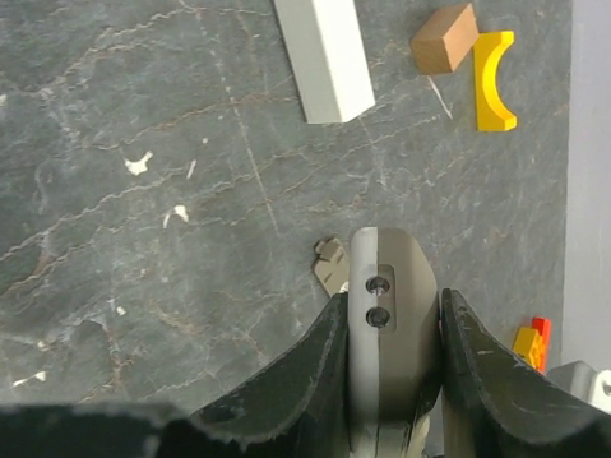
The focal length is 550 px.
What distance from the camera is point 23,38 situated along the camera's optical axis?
0.585 ft

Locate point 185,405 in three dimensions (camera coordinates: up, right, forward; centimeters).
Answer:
(-7.1, -4.7, 23.2)

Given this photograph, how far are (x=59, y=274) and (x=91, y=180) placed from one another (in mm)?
32

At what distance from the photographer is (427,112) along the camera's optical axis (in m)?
0.367

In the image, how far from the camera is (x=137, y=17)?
20.5 centimetres

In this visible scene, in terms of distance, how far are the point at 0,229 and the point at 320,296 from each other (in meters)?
0.154

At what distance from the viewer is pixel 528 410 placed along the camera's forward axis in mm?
70

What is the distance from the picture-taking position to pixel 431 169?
14.85 inches

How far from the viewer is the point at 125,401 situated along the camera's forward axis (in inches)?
8.63

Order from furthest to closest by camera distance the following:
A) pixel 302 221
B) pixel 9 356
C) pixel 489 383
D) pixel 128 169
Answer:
pixel 302 221 > pixel 128 169 > pixel 9 356 > pixel 489 383

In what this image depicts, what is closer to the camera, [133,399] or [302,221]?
[133,399]

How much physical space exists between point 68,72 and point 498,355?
0.160 metres

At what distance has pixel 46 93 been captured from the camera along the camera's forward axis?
184 mm

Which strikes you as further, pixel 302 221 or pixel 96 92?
pixel 302 221

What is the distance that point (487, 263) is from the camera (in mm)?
470

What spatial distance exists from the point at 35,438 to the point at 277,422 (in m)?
0.038

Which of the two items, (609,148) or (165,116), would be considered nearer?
(165,116)

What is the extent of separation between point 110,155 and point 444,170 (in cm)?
25.3

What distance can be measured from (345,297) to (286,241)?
0.136m

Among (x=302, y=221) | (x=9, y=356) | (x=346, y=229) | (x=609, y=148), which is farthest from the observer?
(x=609, y=148)

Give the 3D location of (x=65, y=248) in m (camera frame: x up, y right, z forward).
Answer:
(-0.006, -0.075, 0.192)

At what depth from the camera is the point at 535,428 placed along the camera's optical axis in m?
0.060

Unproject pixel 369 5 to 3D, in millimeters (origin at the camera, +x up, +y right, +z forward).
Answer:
(124, 36, 307)
